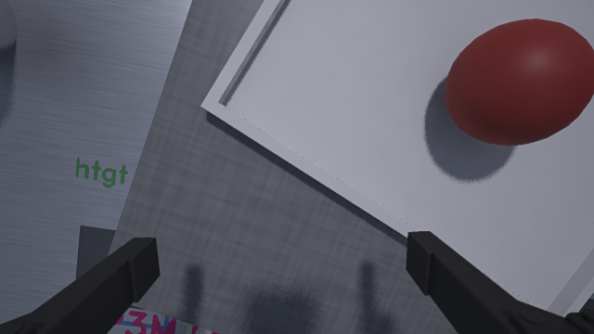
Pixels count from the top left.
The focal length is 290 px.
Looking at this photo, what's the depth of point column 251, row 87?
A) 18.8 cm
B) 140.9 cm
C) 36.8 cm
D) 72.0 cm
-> A) 18.8 cm
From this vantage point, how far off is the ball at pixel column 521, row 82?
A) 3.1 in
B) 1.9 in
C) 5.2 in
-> C) 5.2 in
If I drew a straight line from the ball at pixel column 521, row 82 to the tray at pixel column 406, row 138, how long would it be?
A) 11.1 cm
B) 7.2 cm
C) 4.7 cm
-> B) 7.2 cm
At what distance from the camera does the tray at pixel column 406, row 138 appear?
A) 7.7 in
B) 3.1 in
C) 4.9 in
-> A) 7.7 in
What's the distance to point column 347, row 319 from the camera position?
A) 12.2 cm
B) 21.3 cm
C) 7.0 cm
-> B) 21.3 cm
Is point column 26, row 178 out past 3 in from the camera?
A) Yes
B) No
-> A) Yes
